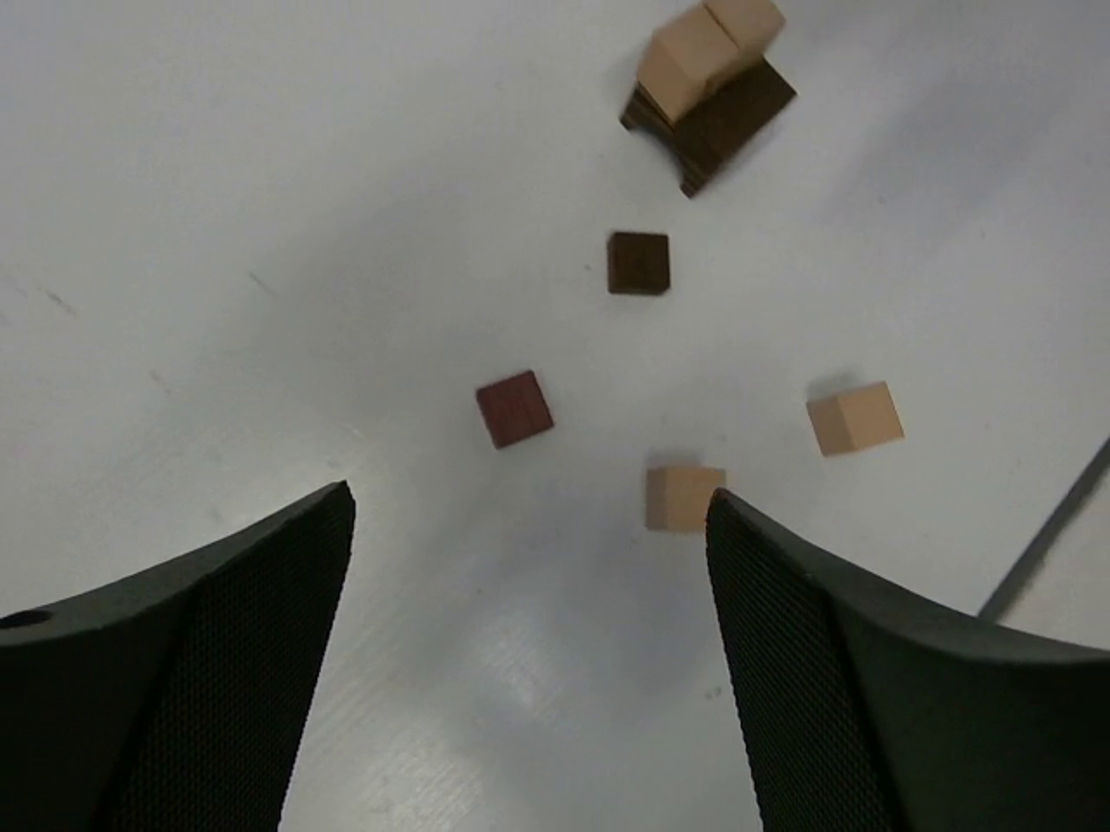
If this shot were printed on clear film and looked at from the back, would the tan cube located at column 857, row 420 appear on the right or left of the dark brown block located at column 514, row 408? Answer: Left.
To bring the tan cube located at column 857, row 420 horizontally closer to the dark brown block located at column 514, row 408, is moving it rightward in the image the wrong way? Answer: Yes.
